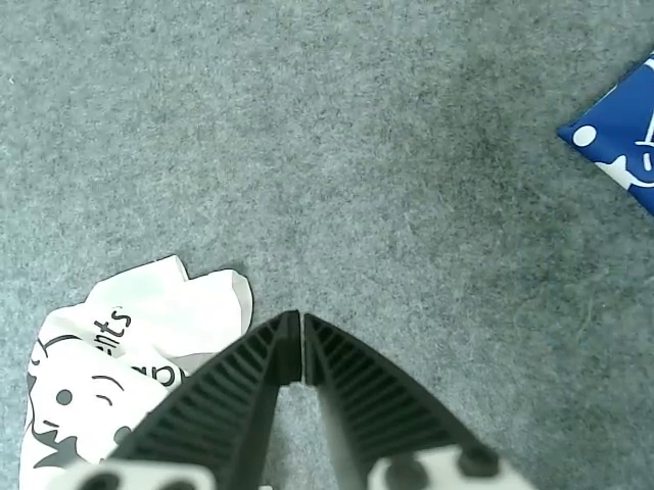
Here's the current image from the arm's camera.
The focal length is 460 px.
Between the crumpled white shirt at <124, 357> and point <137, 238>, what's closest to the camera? crumpled white shirt at <124, 357>
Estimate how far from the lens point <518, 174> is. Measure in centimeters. 27.7
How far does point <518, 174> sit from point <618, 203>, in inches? 2.3
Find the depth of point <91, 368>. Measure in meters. 0.261
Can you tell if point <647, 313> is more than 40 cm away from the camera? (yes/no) No.
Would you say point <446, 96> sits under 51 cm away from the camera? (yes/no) Yes.
